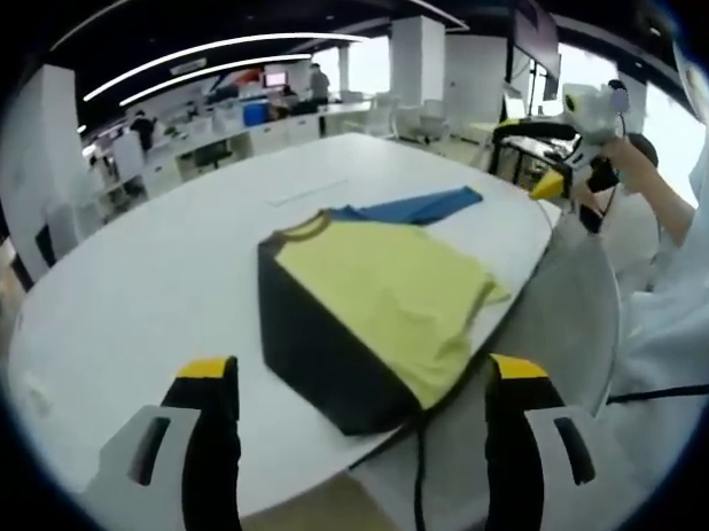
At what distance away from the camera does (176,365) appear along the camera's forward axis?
0.268 m

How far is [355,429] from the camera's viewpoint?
0.684 feet

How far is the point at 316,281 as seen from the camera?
395 mm

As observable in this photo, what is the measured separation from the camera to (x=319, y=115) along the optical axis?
231.5cm

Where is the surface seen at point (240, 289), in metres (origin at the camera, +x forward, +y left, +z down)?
(0.387, 0.196, 0.043)

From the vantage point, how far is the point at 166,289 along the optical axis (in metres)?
0.384

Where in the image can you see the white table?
(143,286)

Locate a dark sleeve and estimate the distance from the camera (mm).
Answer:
(310,360), 279 mm

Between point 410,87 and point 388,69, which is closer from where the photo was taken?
point 410,87

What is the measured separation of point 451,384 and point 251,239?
46.6 centimetres

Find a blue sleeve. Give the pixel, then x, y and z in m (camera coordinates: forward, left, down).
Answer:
[419, 205], at (0.579, -0.161, -0.148)

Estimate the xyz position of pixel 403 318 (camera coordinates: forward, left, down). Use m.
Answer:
(0.332, -0.068, 0.074)

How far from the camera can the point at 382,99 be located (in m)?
2.253

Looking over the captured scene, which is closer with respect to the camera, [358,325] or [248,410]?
[248,410]

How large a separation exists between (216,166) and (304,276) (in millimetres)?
3184

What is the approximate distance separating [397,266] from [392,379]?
21.0cm

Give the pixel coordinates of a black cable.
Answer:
[419,492]

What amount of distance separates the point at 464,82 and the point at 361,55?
2.614 m

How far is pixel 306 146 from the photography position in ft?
3.611

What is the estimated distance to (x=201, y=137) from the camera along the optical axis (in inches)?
68.44

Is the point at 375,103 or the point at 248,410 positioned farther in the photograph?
the point at 375,103
